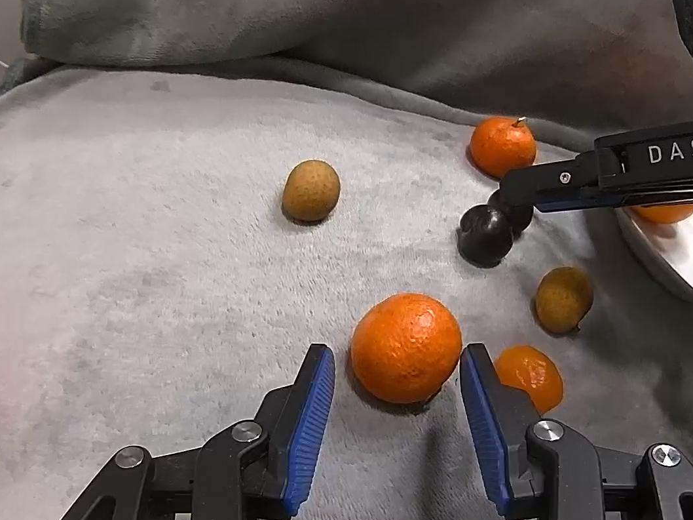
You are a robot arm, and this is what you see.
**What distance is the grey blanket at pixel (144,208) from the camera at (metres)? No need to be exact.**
0.15 m

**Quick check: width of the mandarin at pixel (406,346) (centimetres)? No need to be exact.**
3 cm

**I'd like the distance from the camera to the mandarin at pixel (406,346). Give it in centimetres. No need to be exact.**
12 cm

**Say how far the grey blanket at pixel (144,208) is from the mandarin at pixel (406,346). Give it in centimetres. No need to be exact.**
13 cm

